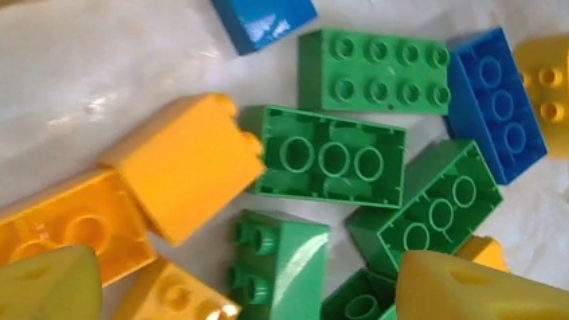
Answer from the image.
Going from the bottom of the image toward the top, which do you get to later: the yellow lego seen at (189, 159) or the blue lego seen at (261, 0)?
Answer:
The blue lego.
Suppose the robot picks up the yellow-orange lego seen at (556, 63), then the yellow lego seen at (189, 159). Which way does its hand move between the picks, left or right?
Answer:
Left.
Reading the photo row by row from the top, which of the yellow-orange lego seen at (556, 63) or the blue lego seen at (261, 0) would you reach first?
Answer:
The blue lego.
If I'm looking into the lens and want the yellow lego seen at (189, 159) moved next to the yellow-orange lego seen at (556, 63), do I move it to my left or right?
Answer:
Left.
